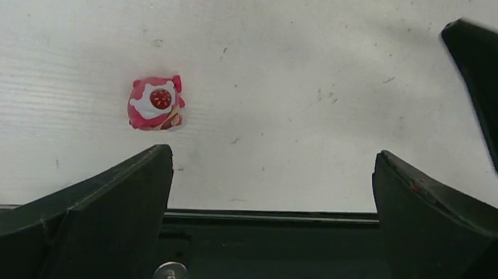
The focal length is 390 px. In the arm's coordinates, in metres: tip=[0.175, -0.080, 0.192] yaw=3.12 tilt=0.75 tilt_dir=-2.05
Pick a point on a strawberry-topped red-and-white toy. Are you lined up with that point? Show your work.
Strawberry-topped red-and-white toy: pixel (155, 103)
Going straight down, the gripper lands at: (196, 86)
Gap right in the image ≈ -0.035 m
Gap up in the image ≈ 0.000 m
Image right, in the arm's axes = (cos(yaw), sin(yaw)) = (cos(3.12), sin(3.12)) = (-1.000, 0.022)
Image up, in the arm's axes = (-sin(yaw), cos(yaw)) = (-0.022, -1.000)
Move = gap right × image right + gap up × image up = -0.035 × (-1.000, 0.022) + 0.000 × (-0.022, -1.000) = (0.035, -0.001) m
Goal = tip + move = (0.175, -0.080) + (0.035, -0.001) = (0.210, -0.081) m
Length of the move = √(0.035² + (-0.001)²) = 0.035 m
Lined up (within 0.02 m)? 0.035 ≥ 0.02, so no
